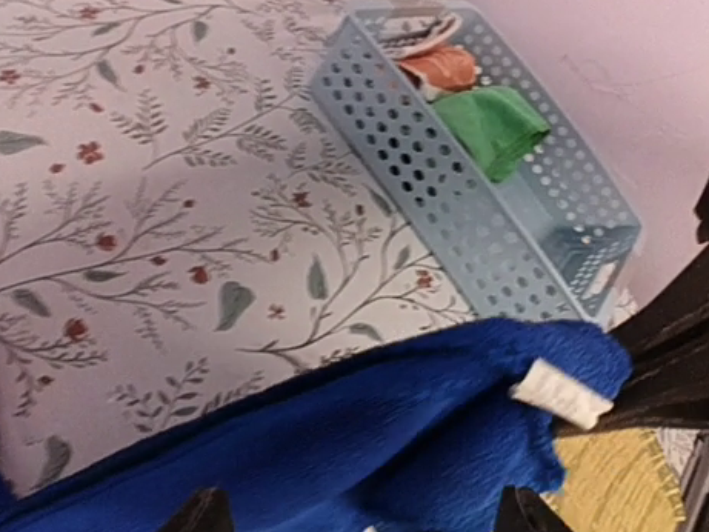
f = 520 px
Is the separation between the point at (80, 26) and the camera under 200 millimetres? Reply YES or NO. NO
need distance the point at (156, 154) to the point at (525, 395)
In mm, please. 272 millimetres
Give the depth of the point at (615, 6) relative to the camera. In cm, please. 52.6 centimetres
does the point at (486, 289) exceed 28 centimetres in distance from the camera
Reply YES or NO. YES
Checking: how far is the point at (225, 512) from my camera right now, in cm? 9.0 centimetres
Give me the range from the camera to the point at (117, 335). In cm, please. 24.4 centimetres
